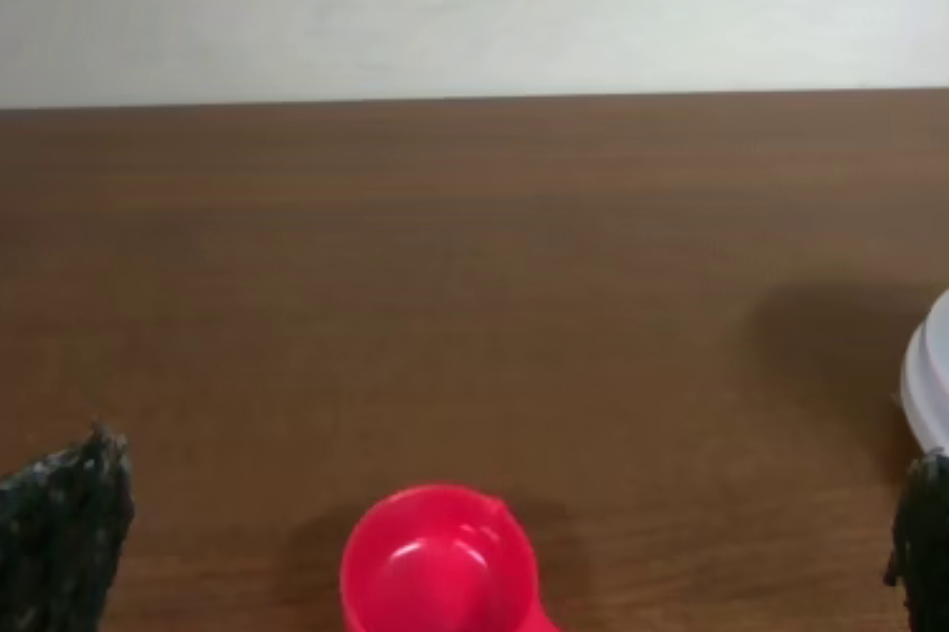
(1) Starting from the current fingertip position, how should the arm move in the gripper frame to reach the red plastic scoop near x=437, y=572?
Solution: 2.9cm to the left, 15.6cm down and 11.8cm forward
